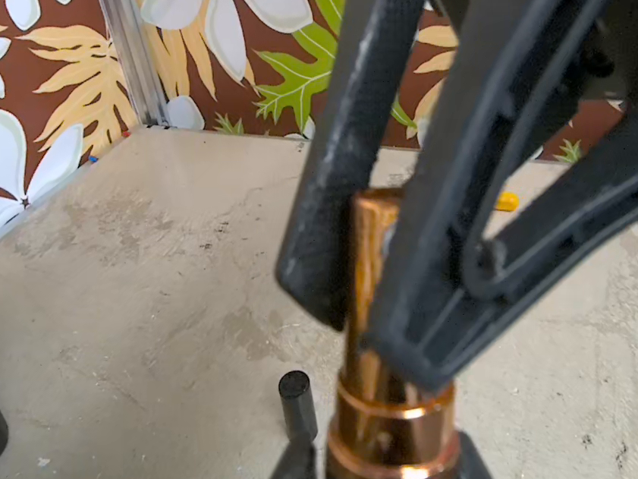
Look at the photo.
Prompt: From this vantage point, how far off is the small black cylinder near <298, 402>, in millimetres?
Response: Estimated at 336 mm.

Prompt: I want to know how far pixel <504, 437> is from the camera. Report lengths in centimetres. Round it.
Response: Pixel <504, 437> sits about 34 cm away.

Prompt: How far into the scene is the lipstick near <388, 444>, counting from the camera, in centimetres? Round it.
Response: About 7 cm.

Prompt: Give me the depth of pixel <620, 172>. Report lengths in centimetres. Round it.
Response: About 7 cm from the camera.

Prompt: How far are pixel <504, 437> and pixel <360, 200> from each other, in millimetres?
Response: 320 mm

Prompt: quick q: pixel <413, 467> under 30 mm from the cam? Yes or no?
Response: No.

